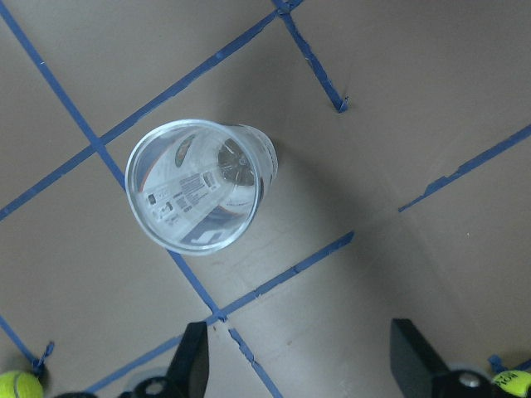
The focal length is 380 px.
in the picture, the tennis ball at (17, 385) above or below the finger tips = below
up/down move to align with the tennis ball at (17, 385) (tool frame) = 0.189 m down
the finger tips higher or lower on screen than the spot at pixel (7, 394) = higher
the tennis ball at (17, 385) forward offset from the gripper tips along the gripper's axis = 0.269 m
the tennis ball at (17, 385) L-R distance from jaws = 0.306 m left
